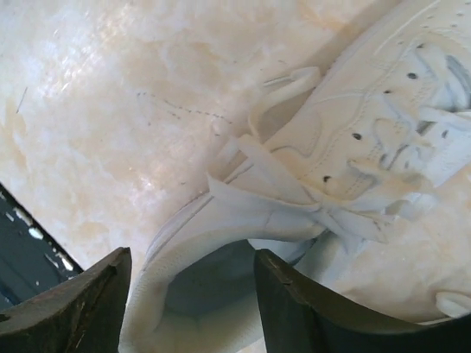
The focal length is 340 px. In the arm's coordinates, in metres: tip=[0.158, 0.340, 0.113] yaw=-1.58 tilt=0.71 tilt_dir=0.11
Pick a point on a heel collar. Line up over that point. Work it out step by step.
Heel collar: pixel (184, 337)
Spot straight below the gripper: (195, 249)
Error right in the picture ≈ -0.006 m
Error up in the picture ≈ -0.048 m
Picture right, in the arm's axes = (cos(yaw), sin(yaw)) = (cos(-1.58), sin(-1.58)) = (-0.009, -1.000)
Picture up, in the arm's axes = (-sin(yaw), cos(yaw)) = (1.000, -0.009)
Move = error right × picture right + error up × picture up = -0.006 × (-0.009, -1.000) + (-0.048) × (1.000, -0.009) = (-0.048, 0.006) m
Target = tip + move = (0.158, 0.340) + (-0.048, 0.006) = (0.110, 0.346) m
Length of the move = √((-0.048)² + 0.006²) = 0.048 m
Lined up already (within 0.02 m)? 0.048 ≥ 0.02, so no
